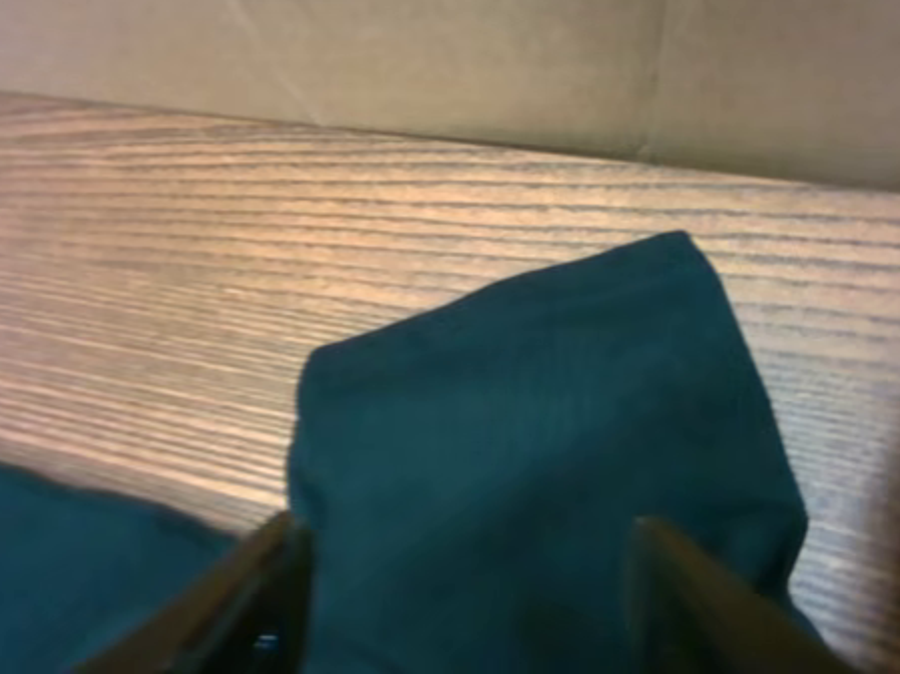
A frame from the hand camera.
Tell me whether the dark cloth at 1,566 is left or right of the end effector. Easy: left.
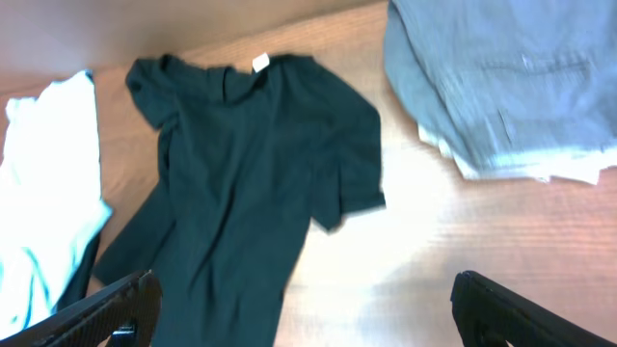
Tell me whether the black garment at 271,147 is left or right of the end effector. Easy: left.
